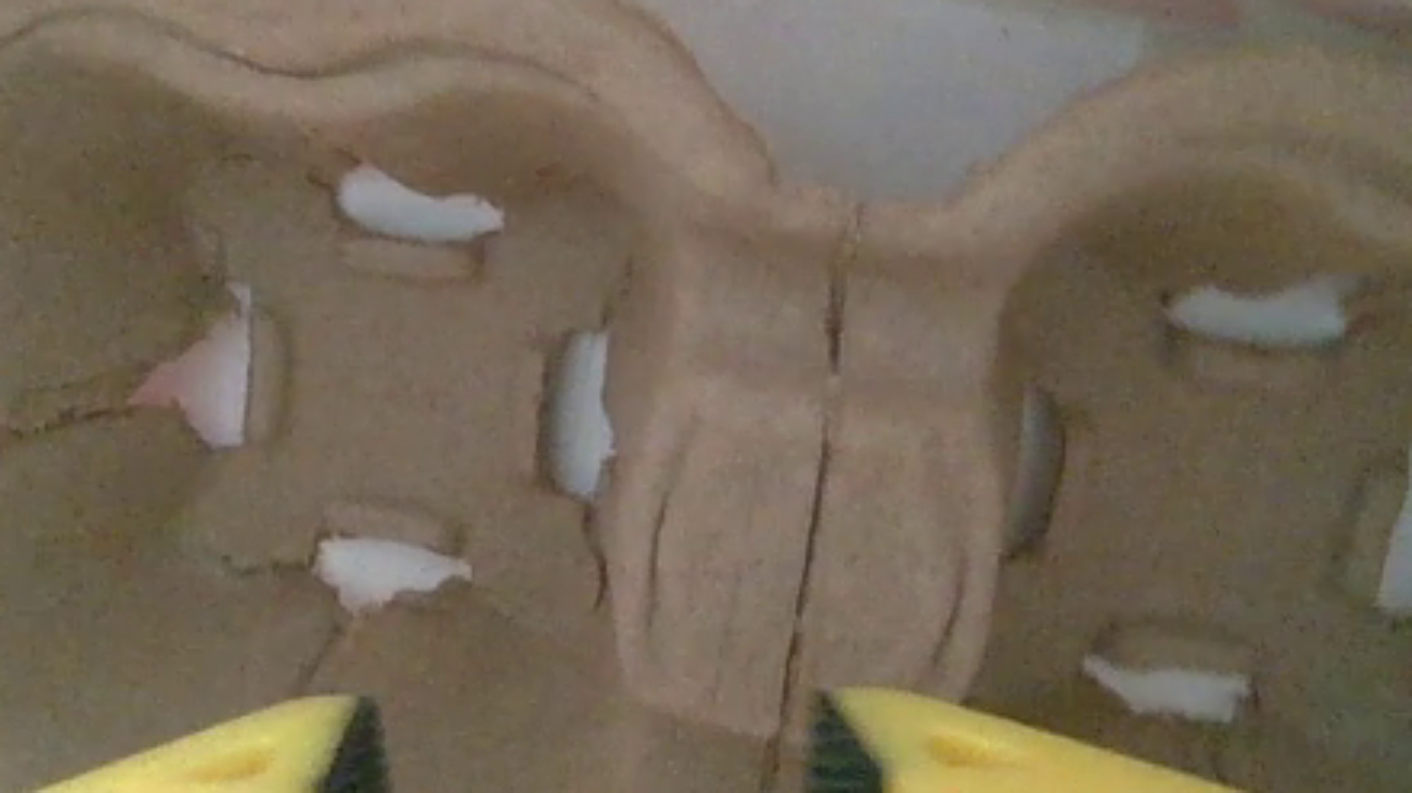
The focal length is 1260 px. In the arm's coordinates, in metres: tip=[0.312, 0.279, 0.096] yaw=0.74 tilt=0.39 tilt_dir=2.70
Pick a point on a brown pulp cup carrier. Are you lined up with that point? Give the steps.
Brown pulp cup carrier: pixel (511, 467)
Spot straight below the gripper: (679, 485)
Offset right in the picture ≈ -0.023 m
Offset up in the picture ≈ 0.002 m
Picture right, in the arm's axes = (cos(yaw), sin(yaw)) = (cos(0.74), sin(0.74)) = (0.738, 0.674)
Picture up, in the arm's axes = (-sin(yaw), cos(yaw)) = (-0.674, 0.738)
Move = offset right · picture right + offset up · picture up = -0.023 · (0.738, 0.674) + 0.002 · (-0.674, 0.738) = (-0.018, -0.014) m
Target = tip + move = (0.312, 0.279) + (-0.018, -0.014) = (0.294, 0.265) m
Distance to move = √((-0.018)² + (-0.014)²) = 0.023 m
Lined up (within 0.02 m)? 0.023 ≥ 0.02, so no
